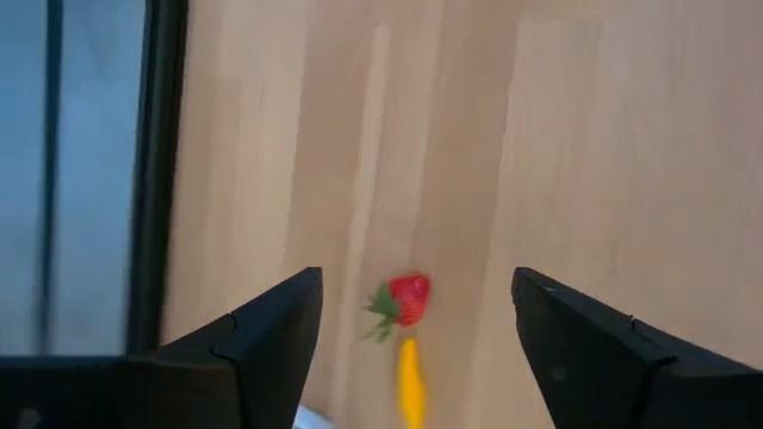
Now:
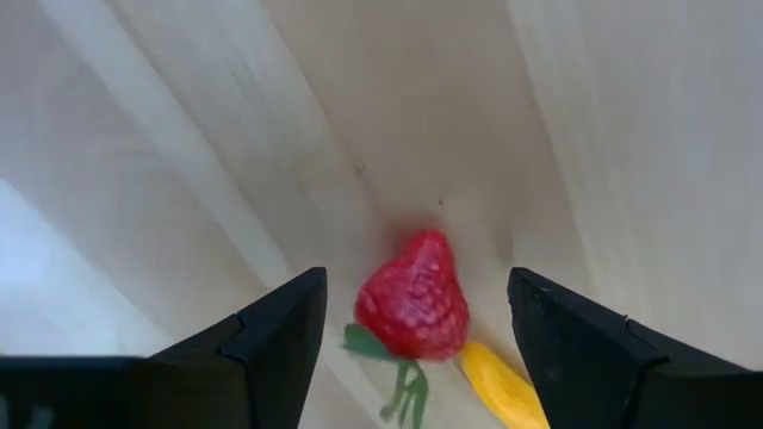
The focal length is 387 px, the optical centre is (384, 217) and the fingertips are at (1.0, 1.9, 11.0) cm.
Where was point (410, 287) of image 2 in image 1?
[412, 291]
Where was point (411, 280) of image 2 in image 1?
[414, 287]
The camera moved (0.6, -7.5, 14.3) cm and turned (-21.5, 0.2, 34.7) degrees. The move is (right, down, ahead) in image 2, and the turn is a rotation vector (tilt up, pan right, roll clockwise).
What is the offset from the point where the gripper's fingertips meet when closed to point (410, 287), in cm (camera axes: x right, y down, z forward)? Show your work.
In image 1: (412, 291)
Lens distortion: small
With the camera's turn undone = (412, 291) rotated by (21.5, -0.2, -34.7) degrees = (405, 124)
Shift in y = 124 − 287 = -163 px
Pixels from centre = 124 − 217 = -93 px
Depth = (focal length × move down − pixels from centre × move ahead) ÷ shift = (387 × (-7.5) − (-93) × 14.3) ÷ (-163) = (-2902.5 − (-1329.9)) ÷ (-163) = -1572.6 ÷ (-163) = 9.6 cm
Right of the camera = (x − centre x) × depth ÷ focal length = (410 − 384) × 9.6 ÷ 387 = 0.6 cm
Down from the camera = (y − centre y) × depth ÷ focal length = (287 − 217) × 9.6 ÷ 387 = 1.7 cm
Offset = (right, down, depth) − fingertips = (0.6, 1.7, 9.6) − (1.0, 1.9, 11.0) = (-0.4, -0.2, -1.4) cm
Between the fingers? yes
